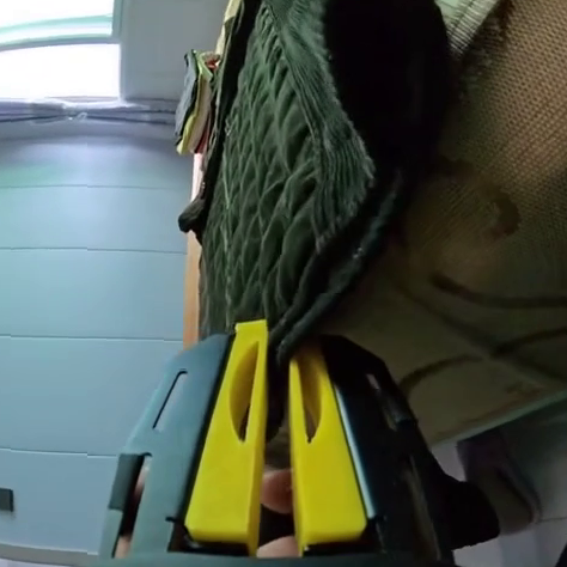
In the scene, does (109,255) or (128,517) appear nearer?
(128,517)

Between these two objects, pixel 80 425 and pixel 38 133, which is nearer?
pixel 80 425

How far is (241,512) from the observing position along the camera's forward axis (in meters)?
0.056

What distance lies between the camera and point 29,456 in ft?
3.225

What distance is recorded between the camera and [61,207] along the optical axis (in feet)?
5.388

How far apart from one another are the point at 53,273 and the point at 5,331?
1.206 ft

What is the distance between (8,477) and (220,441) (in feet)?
5.043

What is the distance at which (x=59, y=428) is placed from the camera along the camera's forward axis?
3.555ft

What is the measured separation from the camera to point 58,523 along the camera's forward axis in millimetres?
889

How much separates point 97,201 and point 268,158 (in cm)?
188.1

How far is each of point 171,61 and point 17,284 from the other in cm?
149.6

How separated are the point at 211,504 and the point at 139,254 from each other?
1.738 metres

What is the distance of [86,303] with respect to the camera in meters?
1.402

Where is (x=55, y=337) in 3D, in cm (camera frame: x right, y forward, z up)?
(-101.3, 127.1, -20.3)

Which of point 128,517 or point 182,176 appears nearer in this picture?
point 128,517

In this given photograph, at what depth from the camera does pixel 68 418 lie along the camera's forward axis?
3.672ft

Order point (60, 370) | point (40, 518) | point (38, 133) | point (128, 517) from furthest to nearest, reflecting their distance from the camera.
point (38, 133) > point (60, 370) > point (40, 518) > point (128, 517)

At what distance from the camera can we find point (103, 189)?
5.860ft

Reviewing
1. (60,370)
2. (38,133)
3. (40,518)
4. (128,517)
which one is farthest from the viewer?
(38,133)

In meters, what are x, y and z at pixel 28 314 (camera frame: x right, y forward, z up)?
(-1.182, 1.284, -0.092)

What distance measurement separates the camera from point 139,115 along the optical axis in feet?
6.268

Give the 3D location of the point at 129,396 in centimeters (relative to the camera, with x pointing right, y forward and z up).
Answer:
(-64.5, 124.6, -44.9)

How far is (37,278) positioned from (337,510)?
1803 mm
